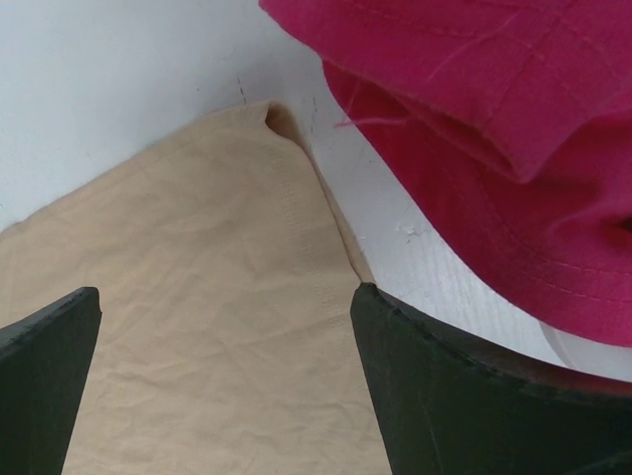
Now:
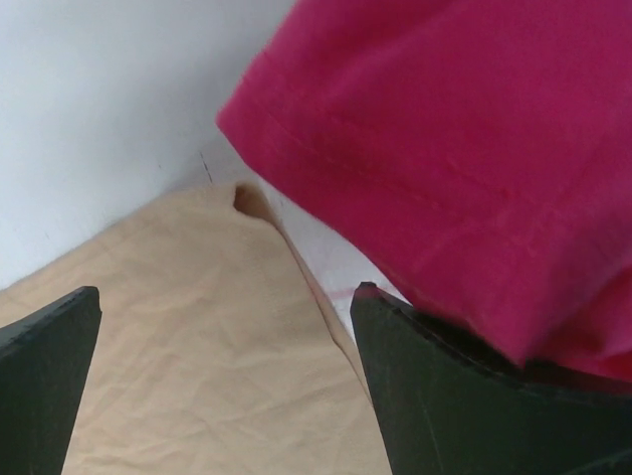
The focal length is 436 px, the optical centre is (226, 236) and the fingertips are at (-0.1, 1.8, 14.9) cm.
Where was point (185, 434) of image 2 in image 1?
[203, 355]
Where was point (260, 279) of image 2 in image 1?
[285, 203]
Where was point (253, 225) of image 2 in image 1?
[283, 148]
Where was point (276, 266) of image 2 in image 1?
[302, 190]
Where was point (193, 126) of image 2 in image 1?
[233, 49]
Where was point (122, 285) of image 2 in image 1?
[154, 205]
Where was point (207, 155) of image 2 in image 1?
[244, 80]
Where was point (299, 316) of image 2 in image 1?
[320, 242]
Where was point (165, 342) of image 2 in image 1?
[190, 263]
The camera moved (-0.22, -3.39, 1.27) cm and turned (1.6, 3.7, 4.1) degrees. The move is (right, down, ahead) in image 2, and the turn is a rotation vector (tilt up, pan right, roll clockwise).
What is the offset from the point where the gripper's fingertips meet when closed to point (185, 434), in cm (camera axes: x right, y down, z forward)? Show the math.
Match in image 1: (203, 355)
Lens distortion: small
Corrected for the turn = (203, 355) rotated by (-1.6, -3.7, -4.1) degrees = (183, 371)
Parallax in y = 371 - 434 = -63 px
Pixels from centre = 371 - 236 = 135 px
Depth = (focal length × move down - pixels from centre × move ahead) / parallax = (436 × (-3.39) - 135 × 1.27) / (-63) = (-1478.04 - 171.45) / (-63) = -1649.49 / (-63) = 26.2 cm
Right of the camera = (x - centre x) × depth / focal length = (185 - 226) × 26.2 / 436 = -2.5 cm
Down from the camera = (y - centre y) × depth / focal length = (434 - 236) × 26.2 / 436 = 11.9 cm
From the fingertips = (right, down, depth) - fingertips = (-2.5, 11.9, 26.2) - (-0.1, 1.8, 14.9) = (-2.4, 10.1, 11.3) cm
Would the fingertips close on that exact spot? no
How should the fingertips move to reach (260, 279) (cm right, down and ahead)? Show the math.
Match in image 1: (285, 203)
Lens distortion: small
Corrected for the turn = (285, 203) rotated by (-1.6, -3.7, -4.1) degrees = (254, 212)
Parallax in y = 212 - 279 = -67 px
Pixels from centre = 212 - 236 = -24 px
Depth = (focal length × move down - pixels from centre × move ahead) / parallax = (436 × (-3.39) - (-24) × 1.27) / (-67) = (-1478.04 - (-30.48)) / (-67) = -1447.56 / (-67) = 21.6 cm
Right of the camera = (x - centre x) × depth / focal length = (260 - 226) × 21.6 / 436 = 1.7 cm
Down from the camera = (y - centre y) × depth / focal length = (279 - 236) × 21.6 / 436 = 2.1 cm
From the fingertips = (right, down, depth) - fingertips = (1.7, 2.1, 21.6) - (-0.1, 1.8, 14.9) = (1.8, 0.3, 6.7) cm
Would the fingertips close on that exact spot? no
